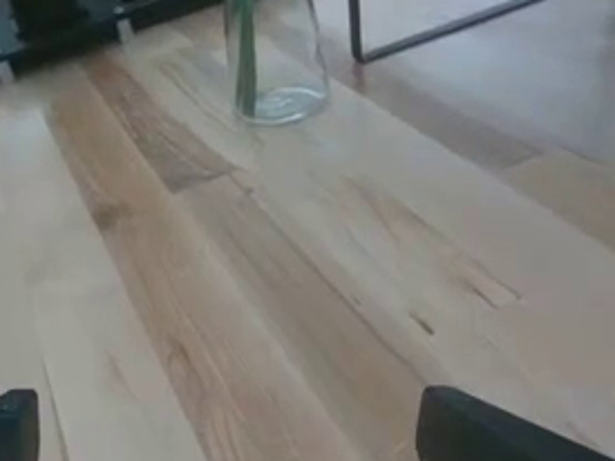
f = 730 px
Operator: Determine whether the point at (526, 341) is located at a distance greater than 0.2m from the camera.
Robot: yes
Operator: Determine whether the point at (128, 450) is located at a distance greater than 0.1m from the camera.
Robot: yes
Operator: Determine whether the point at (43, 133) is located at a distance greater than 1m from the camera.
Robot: no
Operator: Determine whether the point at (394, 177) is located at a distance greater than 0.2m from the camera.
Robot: yes
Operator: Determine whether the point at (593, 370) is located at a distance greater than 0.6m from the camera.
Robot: no
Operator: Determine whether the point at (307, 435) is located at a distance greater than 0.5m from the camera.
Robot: no
